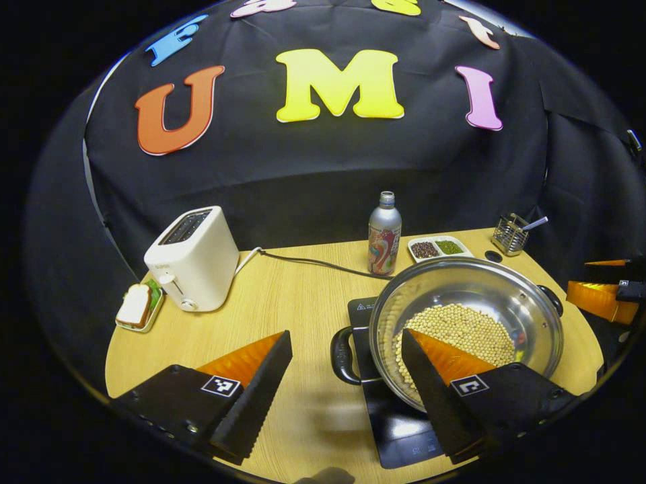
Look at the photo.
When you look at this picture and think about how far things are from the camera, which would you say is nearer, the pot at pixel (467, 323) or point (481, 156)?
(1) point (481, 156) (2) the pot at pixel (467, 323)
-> (2)
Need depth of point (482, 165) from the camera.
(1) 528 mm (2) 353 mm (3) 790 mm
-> (1)
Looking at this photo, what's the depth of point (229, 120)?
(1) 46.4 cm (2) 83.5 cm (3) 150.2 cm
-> (1)
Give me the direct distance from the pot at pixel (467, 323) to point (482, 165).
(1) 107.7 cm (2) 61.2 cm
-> (2)
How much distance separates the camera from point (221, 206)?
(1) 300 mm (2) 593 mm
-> (2)
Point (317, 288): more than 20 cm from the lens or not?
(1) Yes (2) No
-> (1)
